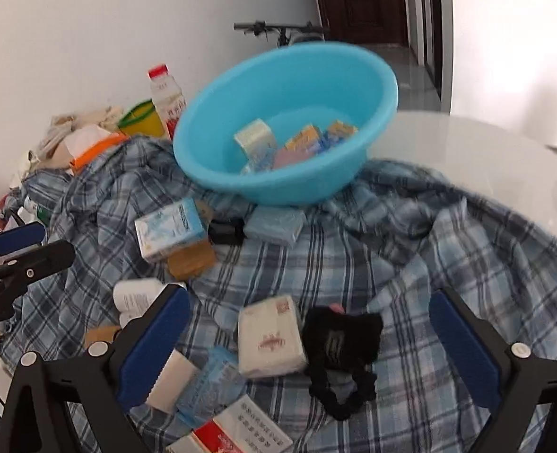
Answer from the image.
[request] In this image, which is closer: point (377, 33) or point (230, 181)?
[reply] point (230, 181)
[request] Can you estimate how far point (377, 33) is from point (211, 338), in centimeters?
[reply] 430.1
[request] Which is nearest the camera out of point (296, 194) and point (413, 63)?
[reply] point (296, 194)
[request] Quick one: depth of point (211, 338), in centimeters?
[reply] 28.7
[request] Point (230, 181) and point (413, 63): distance, in centimeters?
[reply] 343.8
